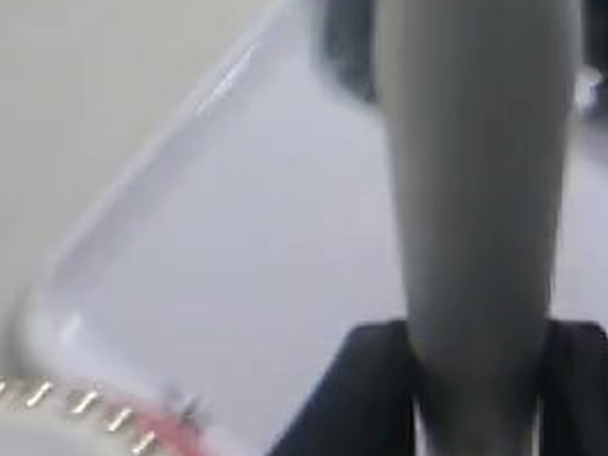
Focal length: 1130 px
- Give me the depth of the tray @ x=264, y=202.
- ~44.8 cm
- What depth would a depth sensor at the camera report for point x=349, y=150?
- ~45.3 cm
- What depth does the camera see point x=150, y=184 at?
- ~45.4 cm
- What distance is point x=56, y=335 from the camera at?
- ~43.6 cm
- Could you work out the distance between the tray @ x=264, y=202 and point x=120, y=321?
- ~6.8 cm
- Work out how far point x=120, y=184 is from the camera's viewpoint.
- ~45.5 cm
- What's the depth of point x=313, y=44 in this frame?
- ~47.2 cm
